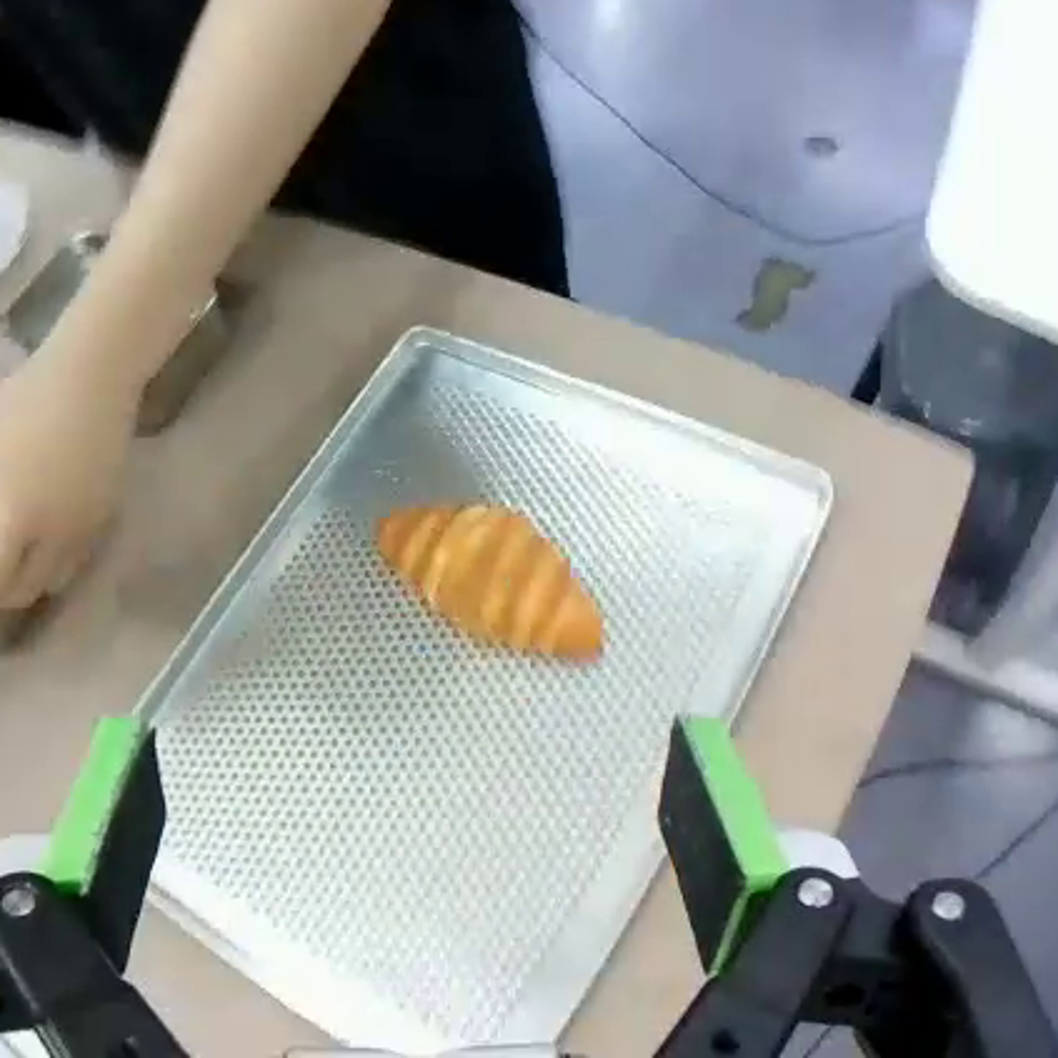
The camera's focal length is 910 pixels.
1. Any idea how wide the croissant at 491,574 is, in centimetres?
~7.1 centimeters.
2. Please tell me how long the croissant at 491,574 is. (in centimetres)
~12.7 centimeters.
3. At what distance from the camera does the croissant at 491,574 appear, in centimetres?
~48.3 centimeters.
